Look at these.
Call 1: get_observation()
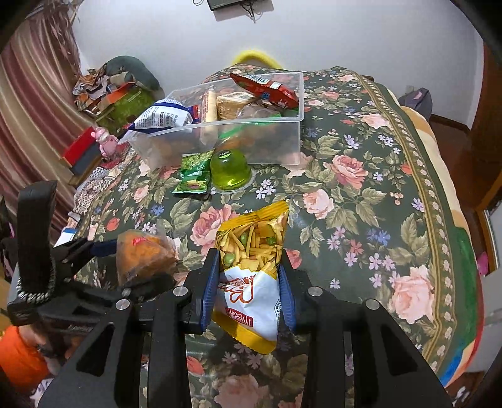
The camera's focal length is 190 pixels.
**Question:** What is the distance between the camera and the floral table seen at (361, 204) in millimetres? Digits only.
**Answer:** 179

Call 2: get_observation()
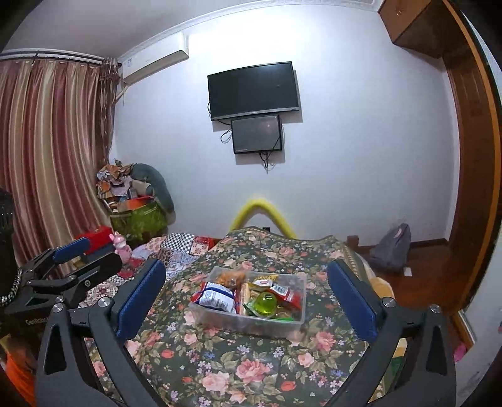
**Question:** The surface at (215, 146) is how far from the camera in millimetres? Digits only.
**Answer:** 1613

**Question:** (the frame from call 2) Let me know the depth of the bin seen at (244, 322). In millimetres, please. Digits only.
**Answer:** 360

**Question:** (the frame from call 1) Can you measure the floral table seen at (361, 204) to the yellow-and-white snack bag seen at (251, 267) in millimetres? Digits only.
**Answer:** 149

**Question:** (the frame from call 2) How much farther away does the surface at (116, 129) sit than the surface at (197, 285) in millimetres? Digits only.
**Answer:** 1277

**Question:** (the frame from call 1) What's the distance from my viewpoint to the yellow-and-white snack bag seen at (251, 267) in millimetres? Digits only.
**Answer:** 96

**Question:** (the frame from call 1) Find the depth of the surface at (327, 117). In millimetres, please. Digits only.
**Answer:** 275

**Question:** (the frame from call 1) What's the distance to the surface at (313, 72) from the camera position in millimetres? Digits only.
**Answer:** 471

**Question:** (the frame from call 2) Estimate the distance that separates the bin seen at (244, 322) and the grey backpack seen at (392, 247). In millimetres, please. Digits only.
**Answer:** 1372

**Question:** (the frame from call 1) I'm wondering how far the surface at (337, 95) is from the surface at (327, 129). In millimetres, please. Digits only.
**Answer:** 179

